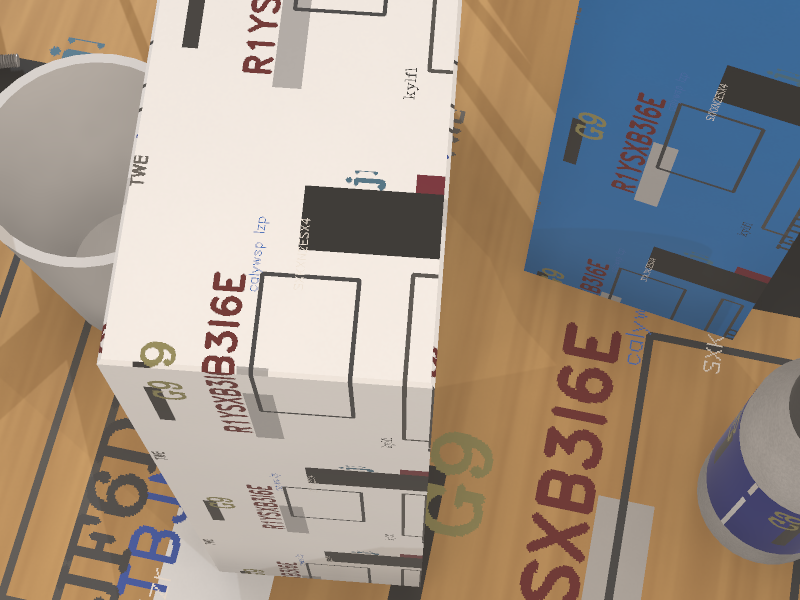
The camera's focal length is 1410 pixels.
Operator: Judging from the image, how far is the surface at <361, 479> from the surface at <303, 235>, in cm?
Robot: ~7.5 centimeters
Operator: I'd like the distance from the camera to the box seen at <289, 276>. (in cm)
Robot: ~26.2 centimeters
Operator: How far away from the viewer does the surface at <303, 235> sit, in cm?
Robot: ~26.6 centimeters
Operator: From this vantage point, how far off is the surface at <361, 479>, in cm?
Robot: ~31.8 centimeters
